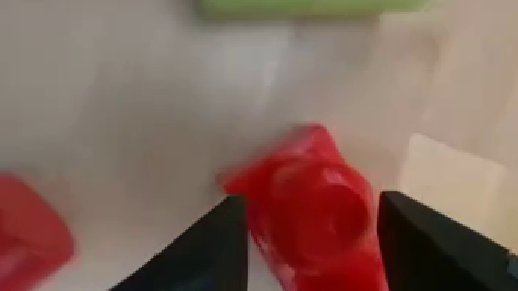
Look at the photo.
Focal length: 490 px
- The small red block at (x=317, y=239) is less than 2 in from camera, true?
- No
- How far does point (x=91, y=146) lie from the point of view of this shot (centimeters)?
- 13.3 cm
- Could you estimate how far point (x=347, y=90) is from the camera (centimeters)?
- 14.8 cm
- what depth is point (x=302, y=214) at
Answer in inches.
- 4.7 in
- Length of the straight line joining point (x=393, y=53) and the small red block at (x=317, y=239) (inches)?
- 2.5 in
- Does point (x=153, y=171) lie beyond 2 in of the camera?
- Yes
